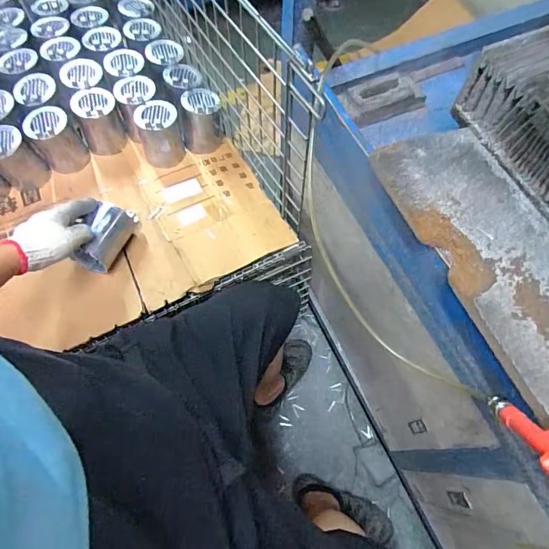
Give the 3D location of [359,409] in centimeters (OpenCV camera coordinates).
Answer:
(25.4, 40.4, 118.3)

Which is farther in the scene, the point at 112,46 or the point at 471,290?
the point at 112,46

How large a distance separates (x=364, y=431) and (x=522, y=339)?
0.832 m

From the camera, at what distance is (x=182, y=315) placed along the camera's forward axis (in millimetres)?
692

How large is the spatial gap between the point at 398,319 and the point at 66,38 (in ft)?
3.126

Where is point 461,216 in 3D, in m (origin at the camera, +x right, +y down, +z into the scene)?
(0.232, -0.072, 0.489)

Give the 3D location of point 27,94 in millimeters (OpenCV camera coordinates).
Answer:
(-527, -385, 841)

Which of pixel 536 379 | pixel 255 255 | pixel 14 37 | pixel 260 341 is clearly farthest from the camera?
pixel 14 37

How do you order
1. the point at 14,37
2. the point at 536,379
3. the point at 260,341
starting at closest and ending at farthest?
the point at 536,379 < the point at 260,341 < the point at 14,37

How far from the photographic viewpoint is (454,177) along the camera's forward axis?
52.3 centimetres

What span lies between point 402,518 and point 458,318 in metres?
0.857

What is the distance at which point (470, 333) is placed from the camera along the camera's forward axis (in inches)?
19.00

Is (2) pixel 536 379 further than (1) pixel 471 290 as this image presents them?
No

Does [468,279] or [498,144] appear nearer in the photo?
[468,279]

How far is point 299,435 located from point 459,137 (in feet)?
3.010

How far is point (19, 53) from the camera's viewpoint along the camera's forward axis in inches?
34.58

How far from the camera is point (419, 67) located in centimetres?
80.0

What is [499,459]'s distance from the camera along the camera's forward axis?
1.753 ft

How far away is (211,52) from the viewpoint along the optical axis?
834 mm

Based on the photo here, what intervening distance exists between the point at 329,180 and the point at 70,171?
0.596 meters

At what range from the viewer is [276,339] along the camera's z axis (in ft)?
2.642

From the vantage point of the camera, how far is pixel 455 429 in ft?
2.068

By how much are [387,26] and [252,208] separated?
169.1cm
